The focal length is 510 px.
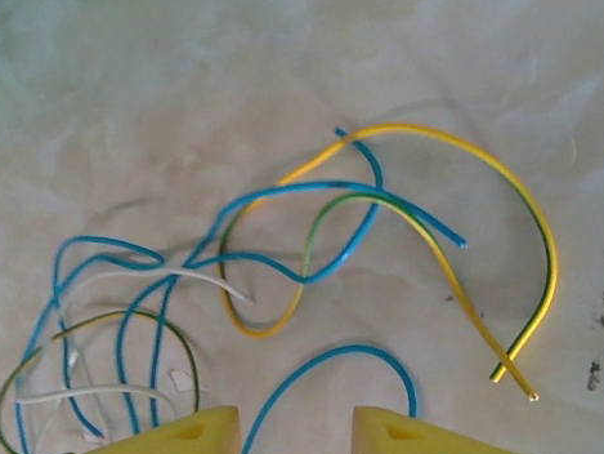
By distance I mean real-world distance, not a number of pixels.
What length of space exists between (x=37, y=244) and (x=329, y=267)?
0.416 feet

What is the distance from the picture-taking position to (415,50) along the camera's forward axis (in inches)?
4.97

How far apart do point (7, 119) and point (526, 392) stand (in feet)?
0.698

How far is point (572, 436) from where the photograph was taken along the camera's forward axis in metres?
0.107

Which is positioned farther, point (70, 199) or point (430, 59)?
point (70, 199)

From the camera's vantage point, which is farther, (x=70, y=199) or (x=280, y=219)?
(x=70, y=199)

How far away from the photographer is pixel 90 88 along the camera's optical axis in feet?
0.600

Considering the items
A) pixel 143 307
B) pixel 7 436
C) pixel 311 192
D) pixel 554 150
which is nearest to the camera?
pixel 554 150

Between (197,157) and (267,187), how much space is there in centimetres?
2.8

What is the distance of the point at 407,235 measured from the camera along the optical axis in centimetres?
12.6

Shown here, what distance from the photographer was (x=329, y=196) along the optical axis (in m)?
0.136

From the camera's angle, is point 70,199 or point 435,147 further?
point 70,199

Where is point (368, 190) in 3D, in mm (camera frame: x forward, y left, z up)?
(130, -17, 9)

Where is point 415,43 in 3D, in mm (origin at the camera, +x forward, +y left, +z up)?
(126, -28, 45)

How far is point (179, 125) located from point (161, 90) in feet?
0.049

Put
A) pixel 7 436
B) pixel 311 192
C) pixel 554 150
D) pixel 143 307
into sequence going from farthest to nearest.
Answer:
pixel 7 436
pixel 143 307
pixel 311 192
pixel 554 150

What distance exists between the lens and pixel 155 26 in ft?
0.552

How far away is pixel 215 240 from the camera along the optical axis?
0.154m

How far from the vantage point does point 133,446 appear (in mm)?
73

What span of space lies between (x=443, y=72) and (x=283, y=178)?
0.163 ft

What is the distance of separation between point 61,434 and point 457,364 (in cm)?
15.2

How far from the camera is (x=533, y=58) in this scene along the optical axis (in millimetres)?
113

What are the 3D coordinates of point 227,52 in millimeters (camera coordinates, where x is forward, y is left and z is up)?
(154, 23, 53)
